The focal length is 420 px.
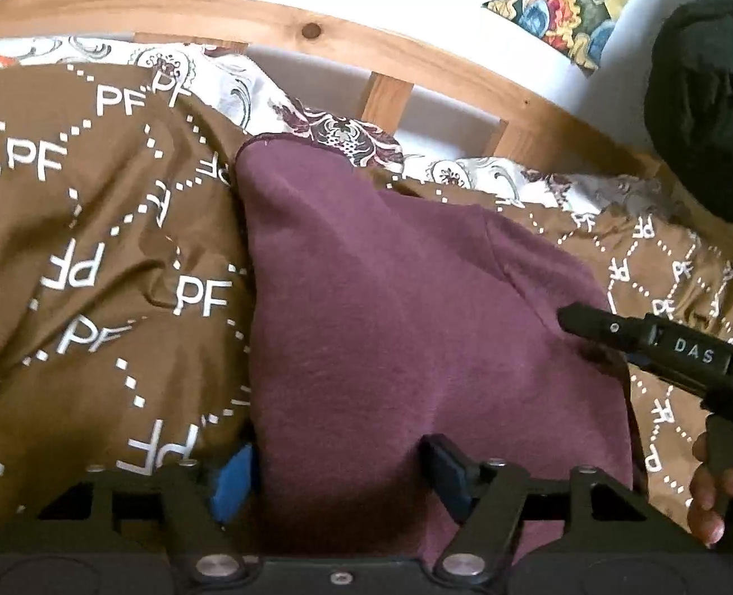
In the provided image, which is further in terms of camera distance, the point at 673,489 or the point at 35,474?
the point at 673,489

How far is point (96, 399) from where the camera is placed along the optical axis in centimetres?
14.3

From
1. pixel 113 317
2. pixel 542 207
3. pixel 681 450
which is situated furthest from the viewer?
pixel 542 207

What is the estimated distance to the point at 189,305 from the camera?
0.708 feet

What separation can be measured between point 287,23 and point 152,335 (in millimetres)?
348

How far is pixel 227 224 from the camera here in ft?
0.84

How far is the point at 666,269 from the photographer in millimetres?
415

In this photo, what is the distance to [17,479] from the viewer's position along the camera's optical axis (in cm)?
9.8

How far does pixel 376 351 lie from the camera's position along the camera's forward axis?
15.4 centimetres

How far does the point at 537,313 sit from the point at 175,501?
21.7 centimetres

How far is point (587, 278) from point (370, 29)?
33.5cm

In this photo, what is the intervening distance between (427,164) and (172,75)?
11.49 inches

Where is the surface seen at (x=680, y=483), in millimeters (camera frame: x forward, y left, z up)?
(268, -283, -152)

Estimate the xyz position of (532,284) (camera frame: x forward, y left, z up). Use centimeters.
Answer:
(24.9, -10.3, 1.0)

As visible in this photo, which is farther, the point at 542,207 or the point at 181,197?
the point at 542,207

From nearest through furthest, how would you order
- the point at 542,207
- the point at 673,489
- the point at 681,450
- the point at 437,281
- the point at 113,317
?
1. the point at 113,317
2. the point at 437,281
3. the point at 673,489
4. the point at 681,450
5. the point at 542,207

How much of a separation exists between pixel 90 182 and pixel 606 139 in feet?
2.22

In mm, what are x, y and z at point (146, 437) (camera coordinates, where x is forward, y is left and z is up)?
(150, 91, -56)

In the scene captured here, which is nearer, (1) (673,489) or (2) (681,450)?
(1) (673,489)

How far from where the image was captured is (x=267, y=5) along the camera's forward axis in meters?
0.34

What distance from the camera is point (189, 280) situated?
0.22m

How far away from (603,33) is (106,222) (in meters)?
0.72

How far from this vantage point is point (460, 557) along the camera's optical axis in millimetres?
58
